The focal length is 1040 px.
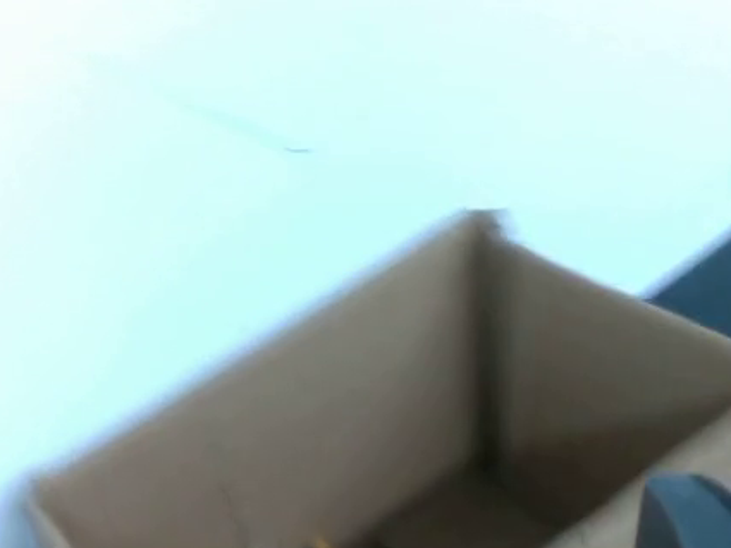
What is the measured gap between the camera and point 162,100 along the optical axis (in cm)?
43.1

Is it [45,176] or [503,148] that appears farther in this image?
[503,148]

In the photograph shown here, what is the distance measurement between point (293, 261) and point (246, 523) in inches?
5.67

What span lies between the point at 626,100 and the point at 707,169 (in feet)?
0.421

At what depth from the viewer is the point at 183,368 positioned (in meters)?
0.501

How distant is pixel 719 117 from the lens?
2.392ft

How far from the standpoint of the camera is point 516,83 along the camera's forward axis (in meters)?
0.576

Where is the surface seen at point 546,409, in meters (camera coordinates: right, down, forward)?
(0.102, 0.077, 0.594)

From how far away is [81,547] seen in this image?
1.556 feet

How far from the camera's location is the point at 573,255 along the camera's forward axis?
68.2cm

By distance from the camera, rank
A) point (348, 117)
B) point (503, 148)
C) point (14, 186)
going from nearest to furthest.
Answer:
point (14, 186) → point (348, 117) → point (503, 148)

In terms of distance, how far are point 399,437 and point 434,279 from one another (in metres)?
0.102

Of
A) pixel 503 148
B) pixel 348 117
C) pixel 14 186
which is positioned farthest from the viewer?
pixel 503 148

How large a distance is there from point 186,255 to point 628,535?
22.4cm

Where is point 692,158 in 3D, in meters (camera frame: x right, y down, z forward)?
(0.222, -0.079, 0.727)

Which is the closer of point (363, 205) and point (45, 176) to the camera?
point (45, 176)

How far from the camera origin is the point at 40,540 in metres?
0.448

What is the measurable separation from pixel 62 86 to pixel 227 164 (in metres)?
0.091

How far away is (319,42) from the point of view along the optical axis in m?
0.474

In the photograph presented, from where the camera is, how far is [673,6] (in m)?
0.641

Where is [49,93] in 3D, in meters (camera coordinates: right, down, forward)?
(-0.122, -0.070, 0.396)

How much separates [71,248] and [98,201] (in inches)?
0.90

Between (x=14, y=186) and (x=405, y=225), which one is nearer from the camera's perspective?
(x=14, y=186)
